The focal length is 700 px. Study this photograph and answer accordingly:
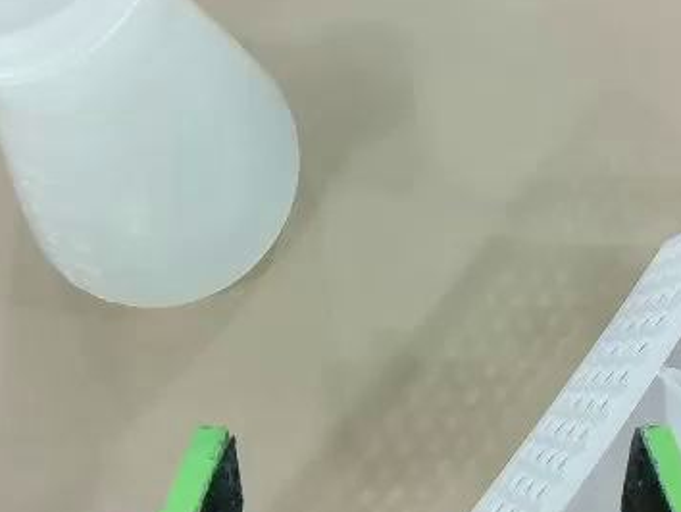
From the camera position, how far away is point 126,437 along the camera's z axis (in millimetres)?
254

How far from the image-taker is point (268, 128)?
22.6 cm

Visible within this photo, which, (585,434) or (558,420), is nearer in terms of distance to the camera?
(585,434)

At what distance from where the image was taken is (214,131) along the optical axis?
0.594 ft

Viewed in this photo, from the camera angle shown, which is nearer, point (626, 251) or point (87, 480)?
point (87, 480)

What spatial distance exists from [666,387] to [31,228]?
0.268m

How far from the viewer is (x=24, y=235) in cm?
25.9

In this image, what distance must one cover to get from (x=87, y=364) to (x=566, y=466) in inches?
6.96

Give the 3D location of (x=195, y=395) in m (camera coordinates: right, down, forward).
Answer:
(-0.055, 0.052, 0.257)

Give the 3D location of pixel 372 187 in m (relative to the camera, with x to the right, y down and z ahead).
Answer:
(0.012, -0.027, 0.271)

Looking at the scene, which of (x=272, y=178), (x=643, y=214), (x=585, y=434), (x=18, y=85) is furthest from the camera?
(x=643, y=214)

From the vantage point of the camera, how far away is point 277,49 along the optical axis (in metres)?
0.274

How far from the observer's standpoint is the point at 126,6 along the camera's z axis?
105mm

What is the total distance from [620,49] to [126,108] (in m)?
0.235

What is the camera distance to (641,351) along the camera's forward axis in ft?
0.690

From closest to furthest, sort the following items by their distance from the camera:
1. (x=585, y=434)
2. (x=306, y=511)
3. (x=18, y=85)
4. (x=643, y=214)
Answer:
(x=18, y=85), (x=585, y=434), (x=306, y=511), (x=643, y=214)

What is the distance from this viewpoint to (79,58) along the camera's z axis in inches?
4.20

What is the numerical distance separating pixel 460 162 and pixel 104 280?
0.144 meters

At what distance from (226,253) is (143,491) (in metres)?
0.101

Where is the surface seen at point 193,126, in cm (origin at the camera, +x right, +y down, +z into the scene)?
(-3.7, -3.2, 16.8)

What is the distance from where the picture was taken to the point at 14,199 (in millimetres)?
260

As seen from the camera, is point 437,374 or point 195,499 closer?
point 195,499
